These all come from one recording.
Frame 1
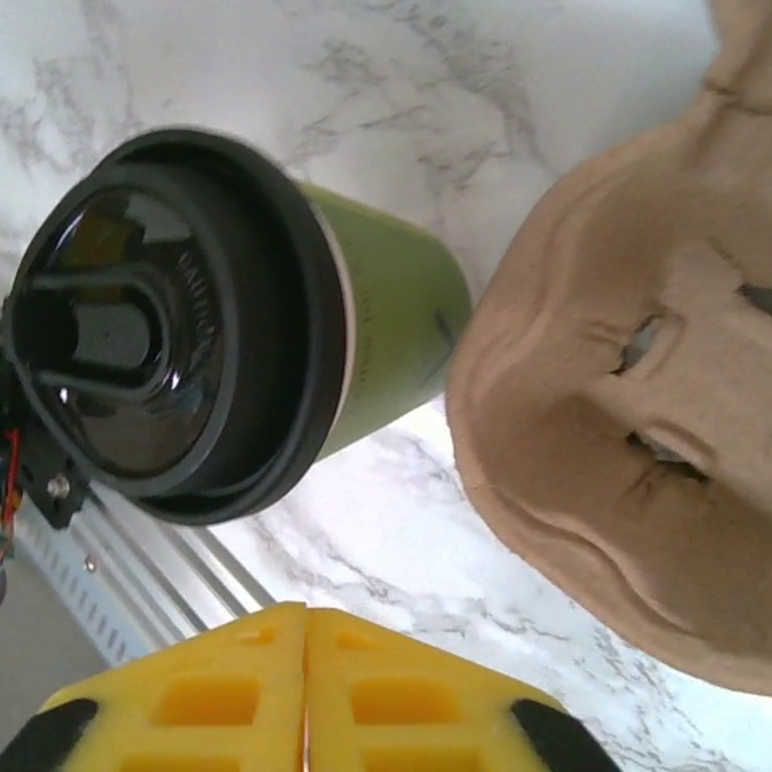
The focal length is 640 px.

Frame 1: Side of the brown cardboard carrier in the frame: right.
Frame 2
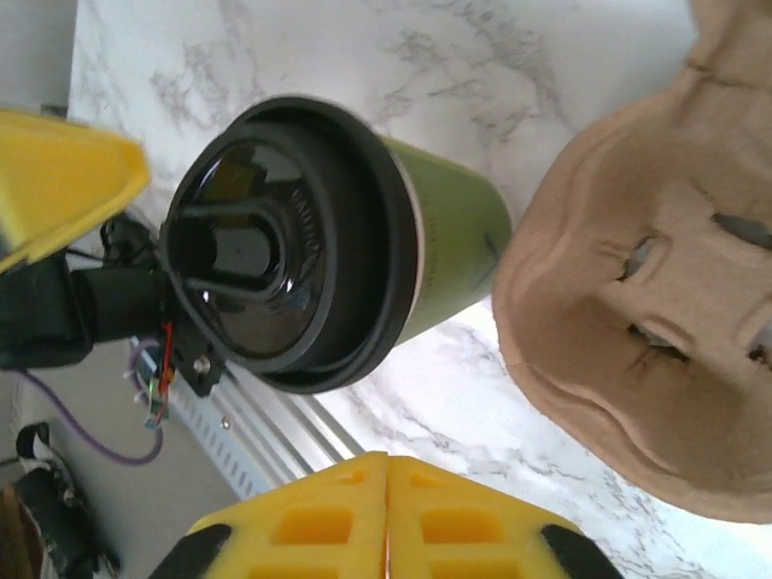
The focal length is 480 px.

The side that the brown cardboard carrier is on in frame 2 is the right.
